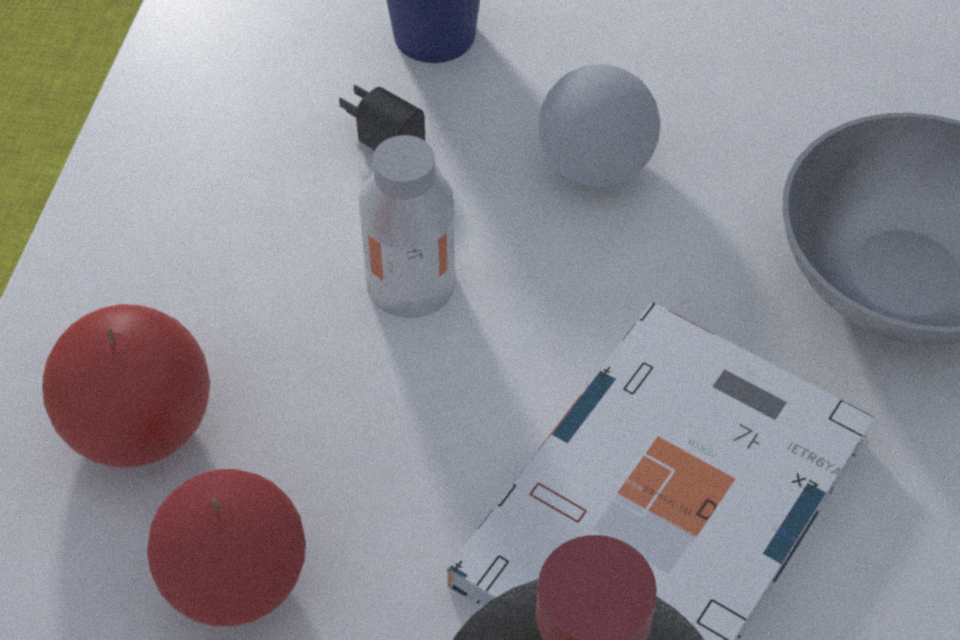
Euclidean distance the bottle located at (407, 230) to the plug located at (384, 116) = 11.9 cm.
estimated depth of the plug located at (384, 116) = 87.9 cm.
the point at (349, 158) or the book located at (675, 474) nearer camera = The book located at (675, 474).
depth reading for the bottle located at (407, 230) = 78.2 cm.
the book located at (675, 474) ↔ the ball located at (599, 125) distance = 19.6 cm.
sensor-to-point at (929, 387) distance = 81.2 cm.
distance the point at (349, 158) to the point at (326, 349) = 13.2 cm.
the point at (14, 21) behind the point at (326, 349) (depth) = 147.0 cm.
